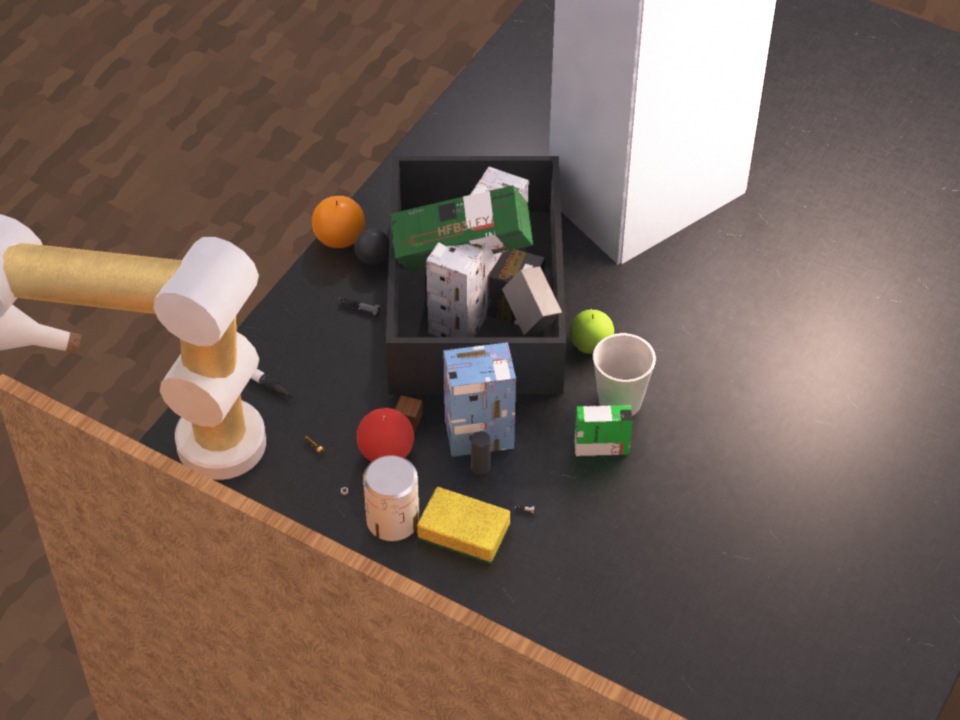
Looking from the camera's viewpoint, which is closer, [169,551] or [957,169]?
[169,551]

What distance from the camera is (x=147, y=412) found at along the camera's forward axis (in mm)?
3995

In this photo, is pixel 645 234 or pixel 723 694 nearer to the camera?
pixel 723 694

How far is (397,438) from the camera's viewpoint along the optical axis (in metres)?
2.71

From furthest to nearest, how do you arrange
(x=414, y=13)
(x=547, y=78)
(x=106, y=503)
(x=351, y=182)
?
(x=414, y=13)
(x=351, y=182)
(x=547, y=78)
(x=106, y=503)

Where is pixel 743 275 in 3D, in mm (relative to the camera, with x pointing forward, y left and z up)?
(2995, -413, 132)

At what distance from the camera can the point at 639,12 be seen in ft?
8.57

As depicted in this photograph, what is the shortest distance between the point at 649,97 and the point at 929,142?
0.66 m

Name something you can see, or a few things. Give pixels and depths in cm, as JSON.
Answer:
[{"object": "cube", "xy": [410, 410], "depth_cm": 278.5}, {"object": "box", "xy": [479, 396], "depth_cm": 267.3}]

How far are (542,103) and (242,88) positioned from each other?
1551mm

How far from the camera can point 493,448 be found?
2.77m

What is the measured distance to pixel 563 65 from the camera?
2.85 metres

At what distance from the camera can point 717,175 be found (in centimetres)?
301.9

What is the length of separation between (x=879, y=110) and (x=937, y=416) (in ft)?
2.14

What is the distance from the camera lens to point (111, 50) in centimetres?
470.3

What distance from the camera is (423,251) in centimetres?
281.4

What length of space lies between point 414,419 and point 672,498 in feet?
1.28

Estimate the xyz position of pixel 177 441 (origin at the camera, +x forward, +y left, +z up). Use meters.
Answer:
(2.748, 0.435, -0.117)
